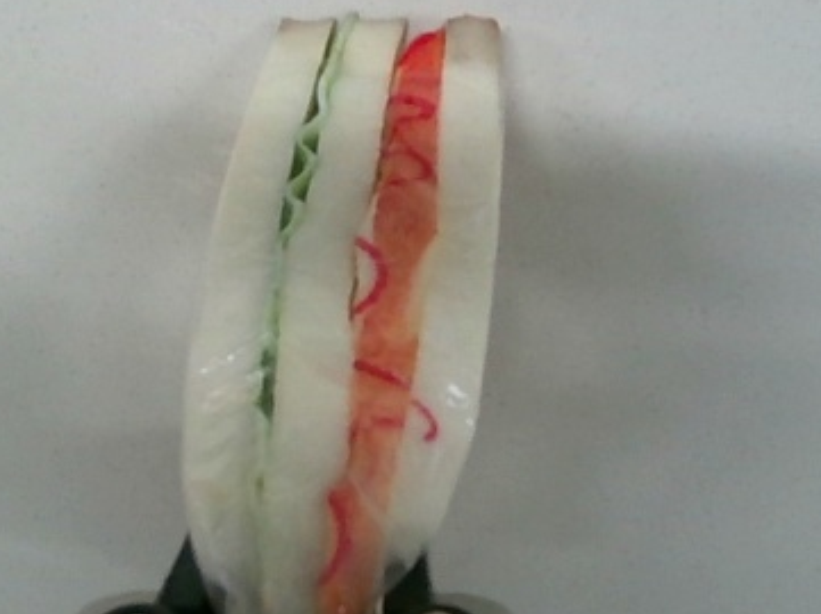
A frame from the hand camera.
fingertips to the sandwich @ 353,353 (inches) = 2.0
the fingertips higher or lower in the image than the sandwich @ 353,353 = lower
